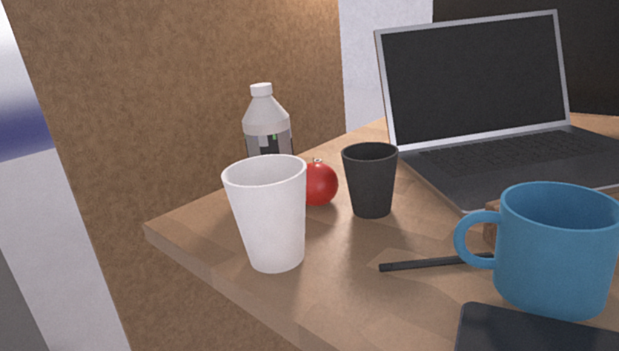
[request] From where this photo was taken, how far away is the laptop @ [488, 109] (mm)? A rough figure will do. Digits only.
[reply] 679
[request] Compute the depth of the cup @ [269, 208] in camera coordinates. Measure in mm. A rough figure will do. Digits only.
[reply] 363
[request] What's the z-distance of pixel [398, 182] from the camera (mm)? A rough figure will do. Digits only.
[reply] 576
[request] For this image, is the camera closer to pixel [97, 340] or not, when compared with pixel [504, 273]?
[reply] Nope
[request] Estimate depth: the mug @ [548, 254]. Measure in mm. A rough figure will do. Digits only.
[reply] 292
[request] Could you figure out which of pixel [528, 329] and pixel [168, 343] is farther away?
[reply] pixel [168, 343]
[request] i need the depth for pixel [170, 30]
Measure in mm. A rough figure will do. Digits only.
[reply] 782
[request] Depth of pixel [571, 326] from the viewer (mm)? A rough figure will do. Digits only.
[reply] 294
